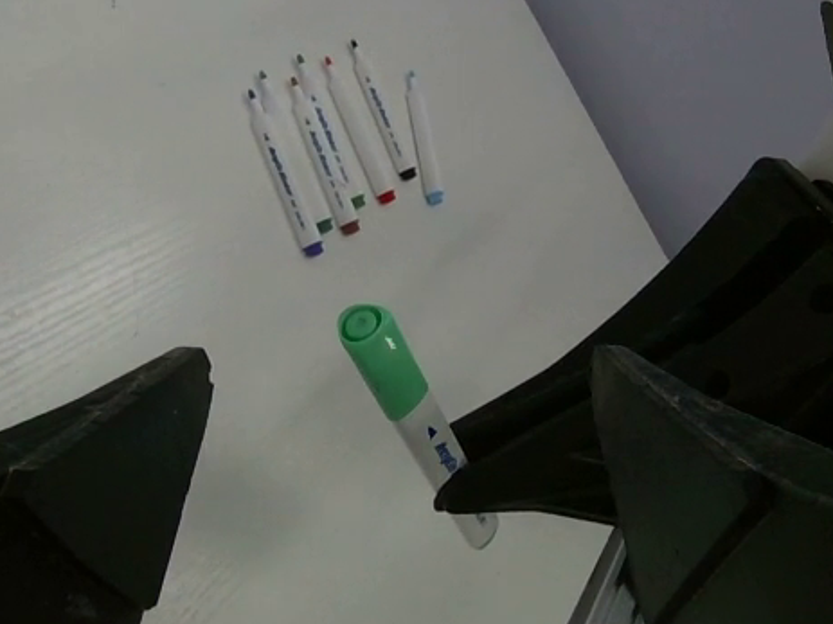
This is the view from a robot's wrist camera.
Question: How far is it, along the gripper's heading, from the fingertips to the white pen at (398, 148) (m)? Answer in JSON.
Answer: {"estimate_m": 0.319}

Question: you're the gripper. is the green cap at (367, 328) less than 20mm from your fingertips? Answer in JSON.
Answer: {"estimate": true}

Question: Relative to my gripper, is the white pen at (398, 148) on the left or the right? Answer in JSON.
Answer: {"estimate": "left"}

